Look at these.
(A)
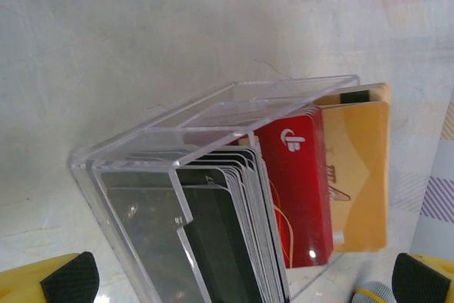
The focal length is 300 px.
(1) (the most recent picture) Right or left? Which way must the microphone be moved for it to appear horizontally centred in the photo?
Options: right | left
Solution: left
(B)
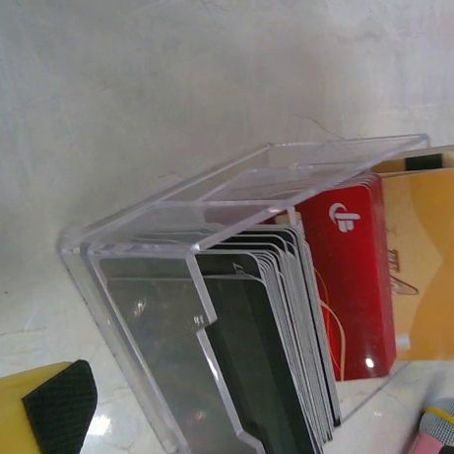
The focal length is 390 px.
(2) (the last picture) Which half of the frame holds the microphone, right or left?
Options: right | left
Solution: right
